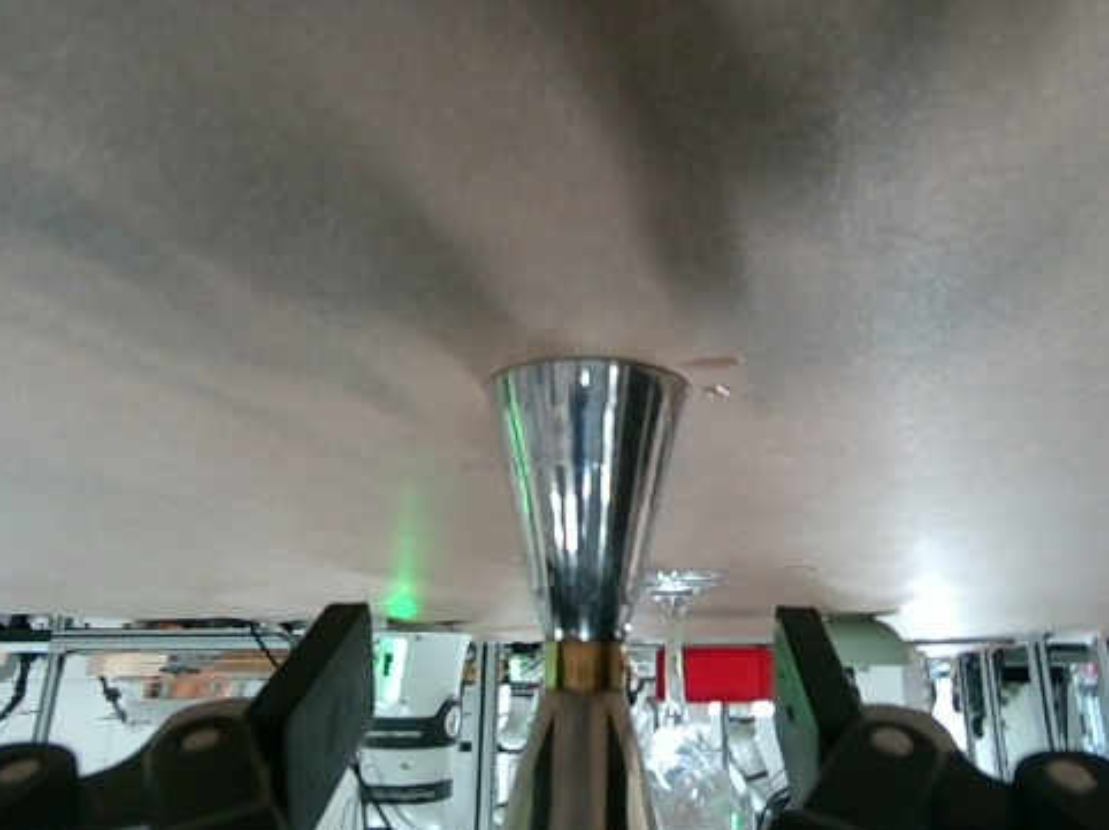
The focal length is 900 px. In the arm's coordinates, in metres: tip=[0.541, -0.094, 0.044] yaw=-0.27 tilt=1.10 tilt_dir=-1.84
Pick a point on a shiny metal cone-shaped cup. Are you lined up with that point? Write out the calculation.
Shiny metal cone-shaped cup: at (585, 421)
Spot straight below the gripper: (570, 675)
Offset right in the image: about 0.005 m
Offset up in the image: about 0.017 m
Image right, in the arm's axes = (cos(yaw), sin(yaw)) = (cos(-0.27), sin(-0.27)) = (0.964, -0.267)
Image up, in the arm's axes = (-sin(yaw), cos(yaw)) = (0.267, 0.964)
Move = offset right * image right + offset up * image up = 0.005 * (0.964, -0.267) + 0.017 * (0.267, 0.964) = (0.009, 0.015) m
New position = tip + move = (0.541, -0.094) + (0.009, 0.015) = (0.550, -0.079) m
Length of the move = sqrt(0.009^2 + 0.015^2) = 0.017 m
Lined up (within 0.02 m)? 0.017 < 0.02, so yes
